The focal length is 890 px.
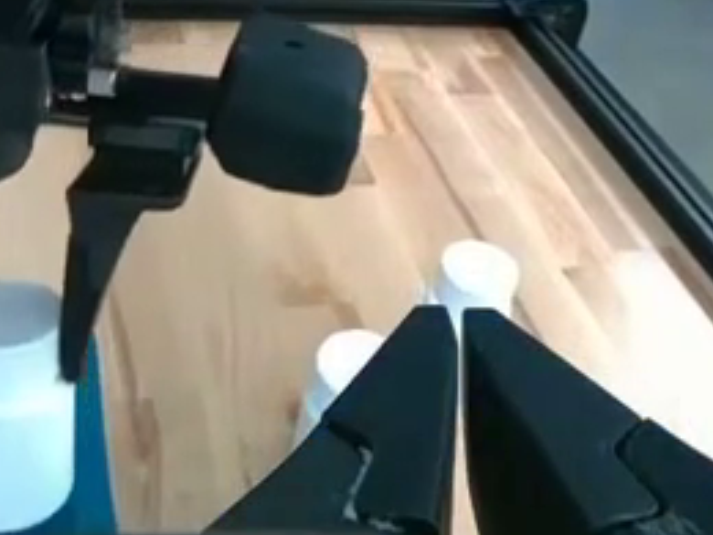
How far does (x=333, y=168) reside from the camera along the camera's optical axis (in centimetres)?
22.5

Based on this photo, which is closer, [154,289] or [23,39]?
[23,39]

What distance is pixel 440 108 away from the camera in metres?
0.632

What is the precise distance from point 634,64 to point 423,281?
94.55 inches

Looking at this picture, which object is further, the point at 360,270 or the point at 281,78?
the point at 360,270

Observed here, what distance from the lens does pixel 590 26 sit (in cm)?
281.3

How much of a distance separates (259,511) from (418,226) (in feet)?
1.546

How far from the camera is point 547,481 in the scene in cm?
7.0

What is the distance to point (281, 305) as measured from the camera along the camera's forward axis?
0.463 m

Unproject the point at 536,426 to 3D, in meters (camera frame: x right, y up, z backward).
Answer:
(0.015, -0.013, -0.075)

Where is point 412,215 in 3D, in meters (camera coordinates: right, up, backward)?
(0.034, 0.032, -0.535)

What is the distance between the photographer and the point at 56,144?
1.724 feet

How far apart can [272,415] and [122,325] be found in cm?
8.7

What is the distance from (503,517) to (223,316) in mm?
373

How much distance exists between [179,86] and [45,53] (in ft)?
0.248

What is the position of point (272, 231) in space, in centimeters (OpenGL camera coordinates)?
(-4.6, 2.1, -50.4)

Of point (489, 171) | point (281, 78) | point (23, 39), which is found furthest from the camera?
point (489, 171)

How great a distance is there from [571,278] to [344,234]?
0.441 feet

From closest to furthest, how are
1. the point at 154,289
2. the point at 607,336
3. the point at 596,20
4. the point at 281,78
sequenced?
the point at 281,78 < the point at 154,289 < the point at 607,336 < the point at 596,20

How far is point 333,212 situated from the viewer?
1.723 ft

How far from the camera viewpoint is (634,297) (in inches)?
20.25

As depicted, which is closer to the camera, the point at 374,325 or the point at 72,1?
the point at 72,1

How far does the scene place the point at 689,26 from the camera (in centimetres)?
295.2
